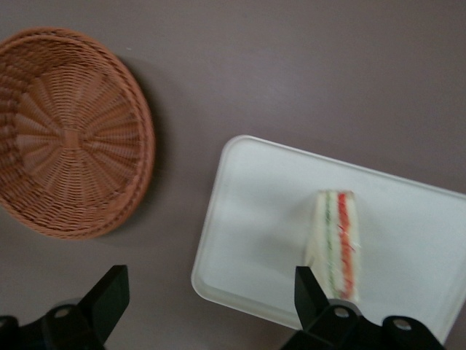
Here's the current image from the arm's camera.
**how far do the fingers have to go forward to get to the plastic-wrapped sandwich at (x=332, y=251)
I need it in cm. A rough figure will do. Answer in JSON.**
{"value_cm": 17}

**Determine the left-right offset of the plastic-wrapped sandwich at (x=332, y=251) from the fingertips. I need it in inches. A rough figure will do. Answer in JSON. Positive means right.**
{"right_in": 5}

